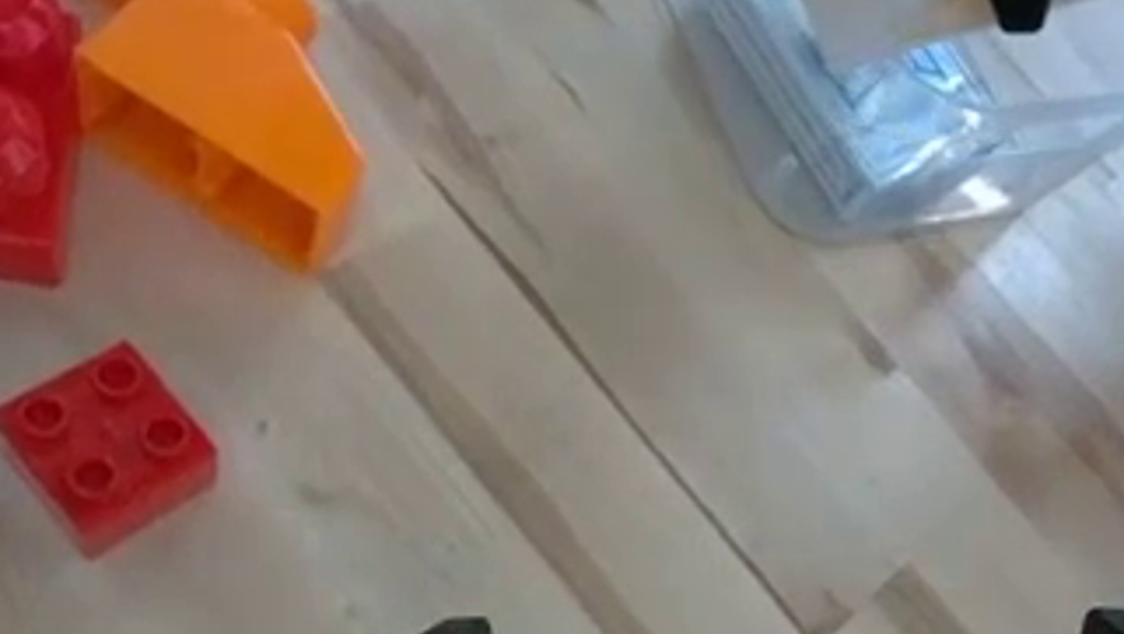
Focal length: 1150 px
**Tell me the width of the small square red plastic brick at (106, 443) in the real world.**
1.2in

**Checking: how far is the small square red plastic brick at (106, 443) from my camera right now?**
9.2in

